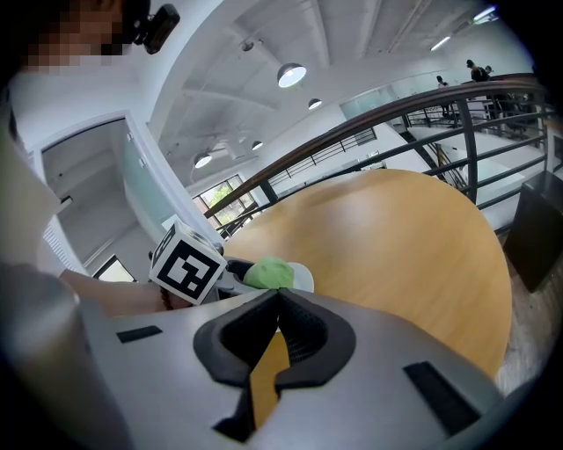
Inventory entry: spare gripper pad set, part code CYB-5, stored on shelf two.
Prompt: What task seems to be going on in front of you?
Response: The gripper seems to be approaching a rounded object on the table, perhaps to pick it up.

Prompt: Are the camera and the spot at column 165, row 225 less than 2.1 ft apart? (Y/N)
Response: N

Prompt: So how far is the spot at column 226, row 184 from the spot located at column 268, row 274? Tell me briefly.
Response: 20.8 ft or so.

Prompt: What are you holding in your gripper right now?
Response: Nothing, the jaws look empty

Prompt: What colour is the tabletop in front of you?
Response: The tabletop is a light orange-brown wood colour.

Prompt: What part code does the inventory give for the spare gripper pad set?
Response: The part code for the spare gripper pad set is CYB-5.

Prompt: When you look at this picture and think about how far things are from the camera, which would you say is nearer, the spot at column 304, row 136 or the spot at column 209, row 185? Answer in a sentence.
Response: The spot at column 209, row 185 is nearer.

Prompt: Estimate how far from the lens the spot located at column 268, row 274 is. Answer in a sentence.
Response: I'd say 0.7 ft.

